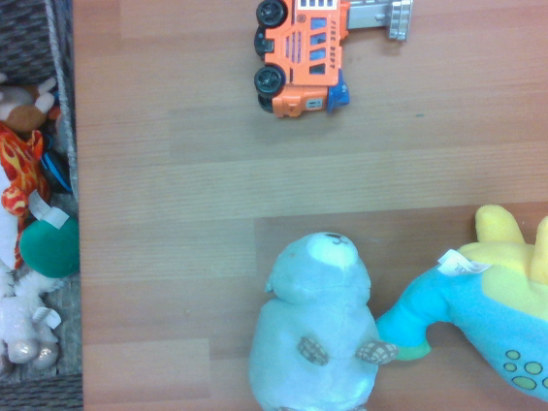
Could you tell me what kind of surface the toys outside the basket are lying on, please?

They are lying on a surface with a wood-plank look.

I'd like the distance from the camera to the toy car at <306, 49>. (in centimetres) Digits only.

42.3

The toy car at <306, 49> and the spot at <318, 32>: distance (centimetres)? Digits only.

1.5

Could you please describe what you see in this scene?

A toy truck lies on its side near the top, with a pale plush animal and part of a colourful plush toy near the bottom. At the left edge is a dark woven basket holding more soft toys.

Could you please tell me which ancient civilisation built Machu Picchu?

Machu Picchu was built by the Inca civilisation.

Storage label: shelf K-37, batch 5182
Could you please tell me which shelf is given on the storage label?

The label gives shelf K-37.

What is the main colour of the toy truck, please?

Orange

